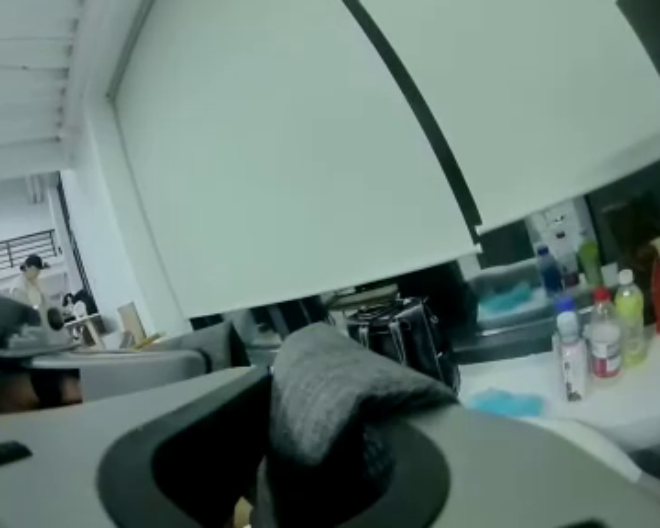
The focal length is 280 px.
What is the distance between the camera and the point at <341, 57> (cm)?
61.2
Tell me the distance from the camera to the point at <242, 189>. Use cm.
96.4
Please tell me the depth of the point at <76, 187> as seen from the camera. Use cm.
202.3
